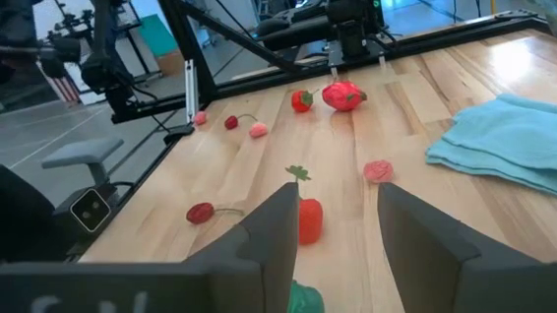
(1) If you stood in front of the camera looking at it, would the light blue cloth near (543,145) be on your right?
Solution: no
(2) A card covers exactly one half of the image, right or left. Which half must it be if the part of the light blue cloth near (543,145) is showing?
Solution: left
